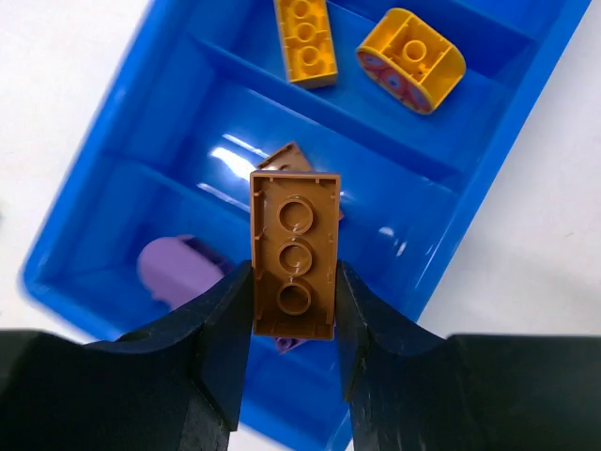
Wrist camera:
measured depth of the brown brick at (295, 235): 5.2 inches
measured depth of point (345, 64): 10.3 inches
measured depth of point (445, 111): 10.1 inches
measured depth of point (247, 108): 10.5 inches
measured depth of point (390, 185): 10.3 inches
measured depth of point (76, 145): 11.1 inches
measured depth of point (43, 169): 11.2 inches
